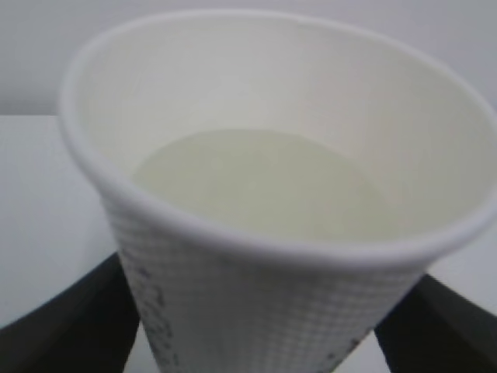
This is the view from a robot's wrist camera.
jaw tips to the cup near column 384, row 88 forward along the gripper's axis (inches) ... 1.0
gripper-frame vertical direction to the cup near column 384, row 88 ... up
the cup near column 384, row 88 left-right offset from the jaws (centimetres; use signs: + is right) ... 4.1
